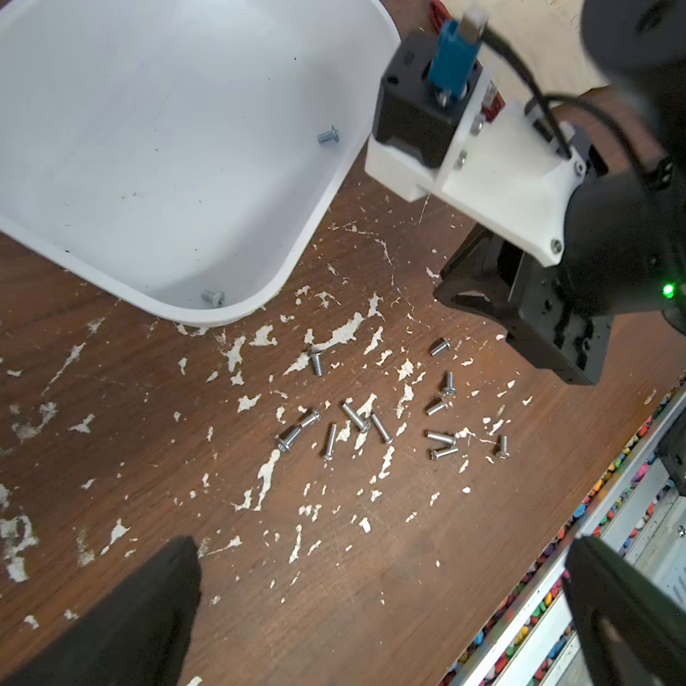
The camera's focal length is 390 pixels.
1. Gripper aimed at the screw at (291,434), within 2 inches?
no
2. how far is the white rounded plastic storage box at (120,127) off the gripper centerline, left or right, in inches?
6.3 inches to the left
3. How far should I advance the hand so its fingertips are level with the screw at (291,434), in inches?
5.0 inches
4. From the hand camera, give the white rounded plastic storage box's vertical offset from the gripper centerline. (Unit: inches)
3.5 inches up
